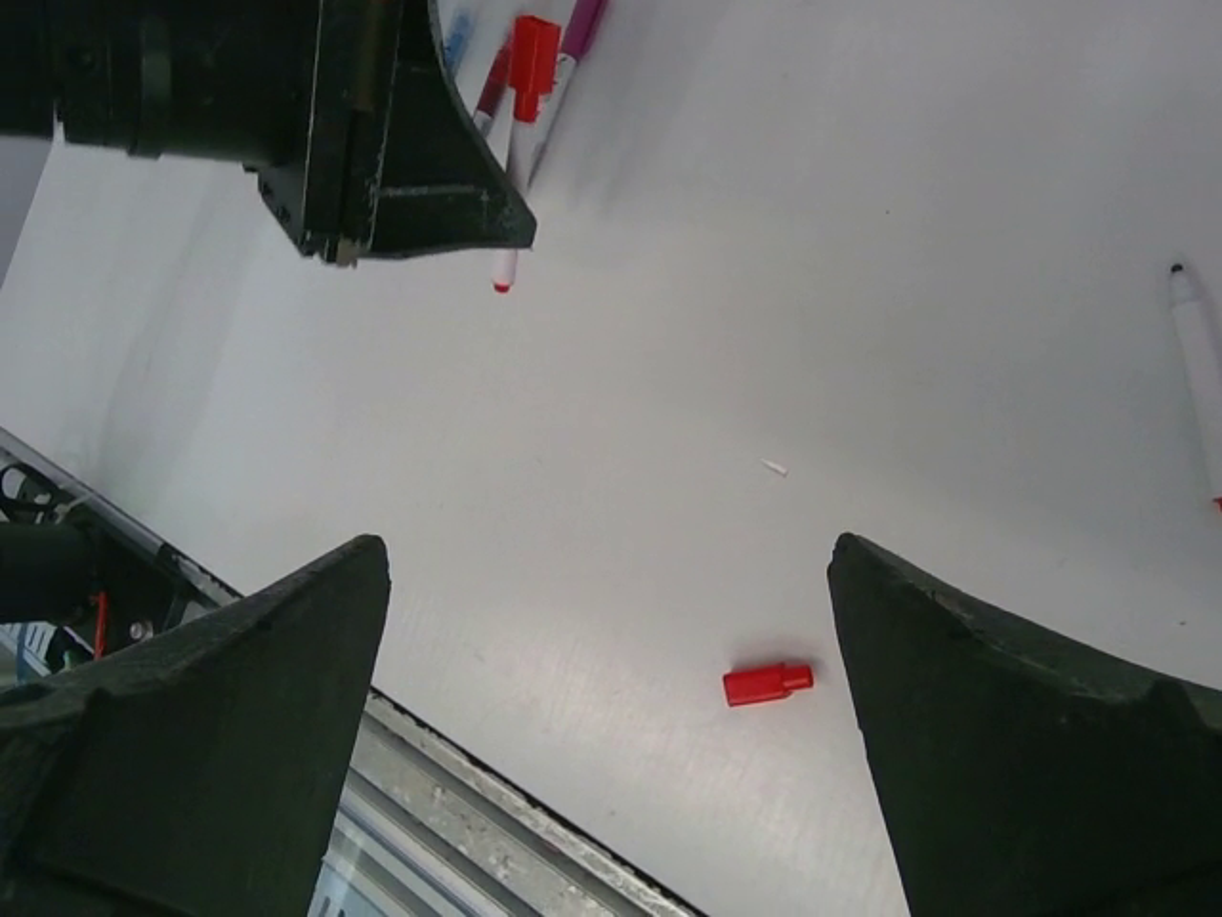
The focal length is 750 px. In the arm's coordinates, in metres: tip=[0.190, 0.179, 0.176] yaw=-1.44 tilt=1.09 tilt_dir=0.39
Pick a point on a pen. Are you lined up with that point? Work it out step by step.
Pen: pixel (1194, 316)
Spot straight below the gripper: (795, 550)
Offset right in the image ≈ 0.139 m
Offset up in the image ≈ 0.078 m
Image right, in the arm's axes = (cos(yaw), sin(yaw)) = (cos(-1.44), sin(-1.44)) = (0.130, -0.991)
Image up, in the arm's axes = (-sin(yaw), cos(yaw)) = (0.991, 0.130)
Move = offset right × image right + offset up × image up = 0.139 × (0.130, -0.991) + 0.078 × (0.991, 0.130) = (0.095, -0.128) m
Goal = tip + move = (0.190, 0.179) + (0.095, -0.128) = (0.285, 0.051) m
Length of the move = √(0.095² + (-0.128)²) = 0.159 m
Lined up (within 0.02 m)? 0.159 ≥ 0.02, so no
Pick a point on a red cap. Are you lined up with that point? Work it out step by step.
Red cap: pixel (757, 686)
Spot straight below the gripper: (795, 550)
Offset right in the image ≈ -0.014 m
Offset up in the image ≈ -0.053 m
Image right, in the arm's axes = (cos(yaw), sin(yaw)) = (cos(-1.44), sin(-1.44)) = (0.130, -0.991)
Image up, in the arm's axes = (-sin(yaw), cos(yaw)) = (0.991, 0.130)
Move = offset right × image right + offset up × image up = -0.014 × (0.130, -0.991) + (-0.053) × (0.991, 0.130) = (-0.054, 0.007) m
Goal = tip + move = (0.190, 0.179) + (-0.054, 0.007) = (0.136, 0.186) m
Length of the move = √((-0.054)² + 0.007²) = 0.054 m
Lined up (within 0.02 m)? 0.054 ≥ 0.02, so no
